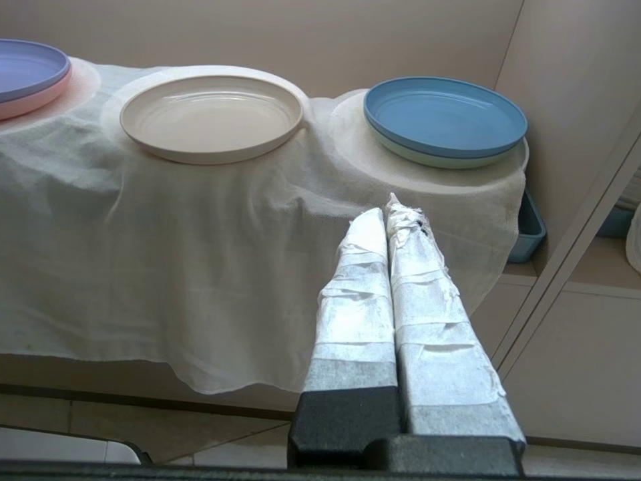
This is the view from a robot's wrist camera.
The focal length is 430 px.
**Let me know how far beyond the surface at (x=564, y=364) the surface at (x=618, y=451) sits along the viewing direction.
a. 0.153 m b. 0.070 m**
a. 0.153 m

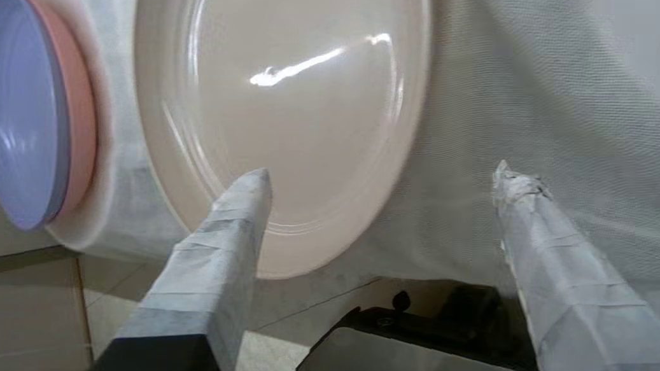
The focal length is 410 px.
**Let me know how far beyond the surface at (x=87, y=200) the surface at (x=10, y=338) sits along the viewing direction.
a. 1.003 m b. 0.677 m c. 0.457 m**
a. 1.003 m

